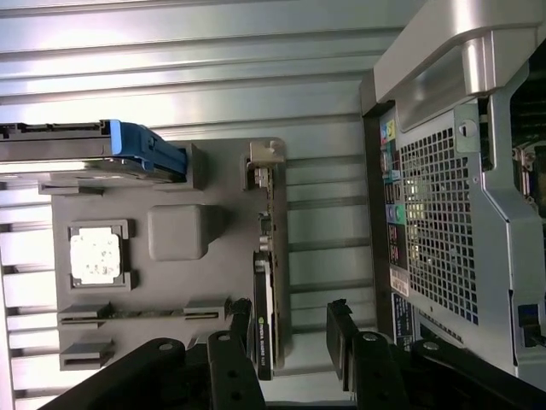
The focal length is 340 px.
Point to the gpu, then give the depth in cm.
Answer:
(266, 264), 23.9 cm

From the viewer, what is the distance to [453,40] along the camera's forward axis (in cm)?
16.2

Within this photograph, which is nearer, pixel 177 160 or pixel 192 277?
pixel 177 160

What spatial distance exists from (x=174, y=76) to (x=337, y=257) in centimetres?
23.1

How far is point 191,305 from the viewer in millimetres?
298

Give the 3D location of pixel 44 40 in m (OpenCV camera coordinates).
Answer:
(-0.216, -0.160, 0.315)

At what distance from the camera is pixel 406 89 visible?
0.23m

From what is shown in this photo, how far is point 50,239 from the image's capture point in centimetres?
31.8

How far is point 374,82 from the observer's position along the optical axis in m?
0.27

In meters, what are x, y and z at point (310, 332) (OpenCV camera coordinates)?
(0.037, 0.119, 0.322)

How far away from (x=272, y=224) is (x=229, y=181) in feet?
0.31

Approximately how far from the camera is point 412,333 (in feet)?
1.00

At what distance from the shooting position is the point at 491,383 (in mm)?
81

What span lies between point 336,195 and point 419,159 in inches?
3.87

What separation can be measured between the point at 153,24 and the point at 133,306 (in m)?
0.27

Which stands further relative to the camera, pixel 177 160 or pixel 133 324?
pixel 133 324

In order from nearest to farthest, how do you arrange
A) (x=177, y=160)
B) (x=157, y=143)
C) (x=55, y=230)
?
(x=157, y=143) → (x=177, y=160) → (x=55, y=230)

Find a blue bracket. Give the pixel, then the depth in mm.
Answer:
(141,150), 169 mm

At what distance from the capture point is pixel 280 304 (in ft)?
1.04
